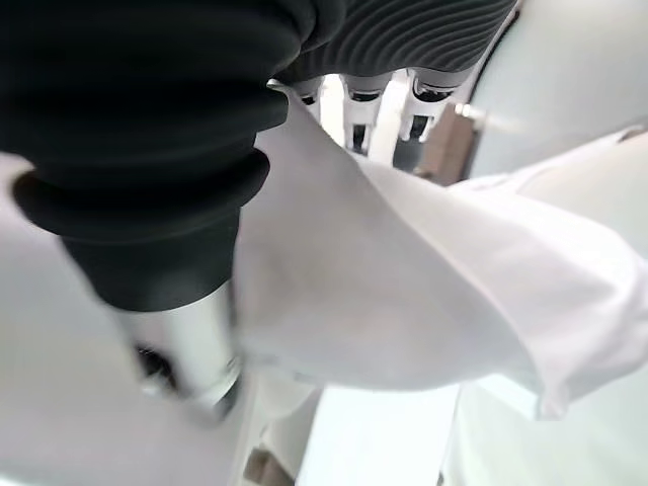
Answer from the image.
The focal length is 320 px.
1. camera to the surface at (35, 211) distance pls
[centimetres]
4.5 centimetres from the camera.
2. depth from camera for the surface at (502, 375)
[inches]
It's roughly 4.8 inches from the lens.
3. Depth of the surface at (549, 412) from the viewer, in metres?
Estimated at 0.134 metres.
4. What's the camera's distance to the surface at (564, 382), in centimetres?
Approximately 11.7 centimetres.
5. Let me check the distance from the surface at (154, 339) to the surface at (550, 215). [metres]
It comes to 0.152 metres.
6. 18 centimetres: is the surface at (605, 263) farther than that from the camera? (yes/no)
no
